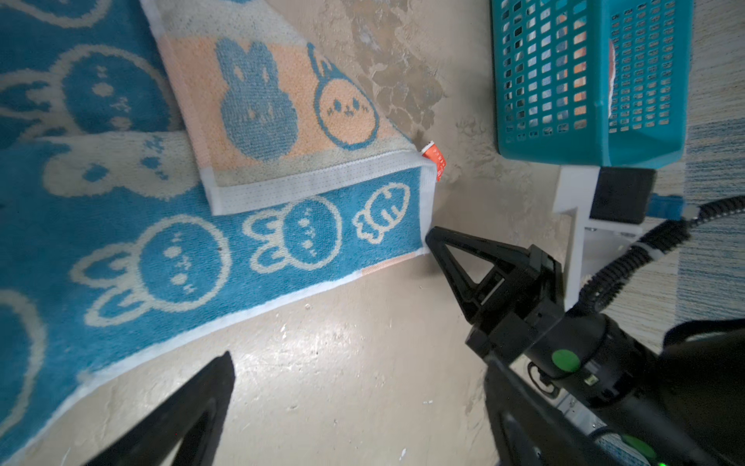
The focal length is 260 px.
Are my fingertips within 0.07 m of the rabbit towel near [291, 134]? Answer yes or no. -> No
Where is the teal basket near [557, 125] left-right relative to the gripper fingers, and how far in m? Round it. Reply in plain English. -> The left/right gap between the gripper fingers and the teal basket near [557, 125] measures 0.19 m to the right.
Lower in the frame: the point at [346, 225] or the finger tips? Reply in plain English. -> The finger tips are lower in the frame.
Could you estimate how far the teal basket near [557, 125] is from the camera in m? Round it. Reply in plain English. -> The teal basket near [557, 125] lies at roughly 0.24 m from the camera.
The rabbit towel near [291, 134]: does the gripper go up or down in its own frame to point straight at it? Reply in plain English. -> For pointing at the rabbit towel near [291, 134], the required vertical shift in the gripper's frame is up.
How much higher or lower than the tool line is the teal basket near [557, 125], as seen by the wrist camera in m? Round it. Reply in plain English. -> The end-effector-frame vertical offset from the gripper line to the teal basket near [557, 125] comes out to 0.06 m up.
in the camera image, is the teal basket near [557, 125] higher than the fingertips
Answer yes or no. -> Yes.
